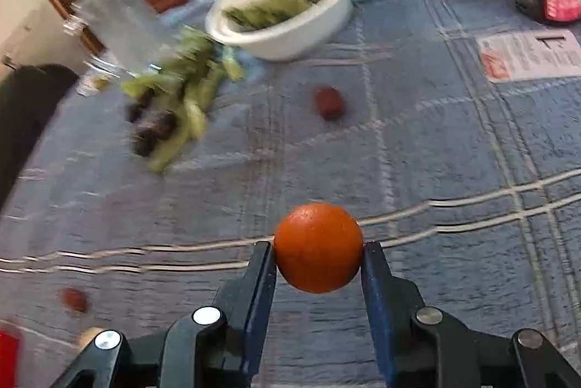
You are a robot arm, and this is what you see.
Looking at the small round orange fruit at (317, 242), would the paper card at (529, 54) have to come closer to the camera or go farther from it to end up there?
closer
Suppose the fingers open to 47 millimeters. Is the small round orange fruit at (317, 242) too wide to slip between them? Return a boolean.
false
with the small round orange fruit at (317, 242) as reference, is the paper card up or down in the image
up
From the viewpoint of the camera, is the small round orange fruit at (317, 242) to the right or left of the paper card?
left
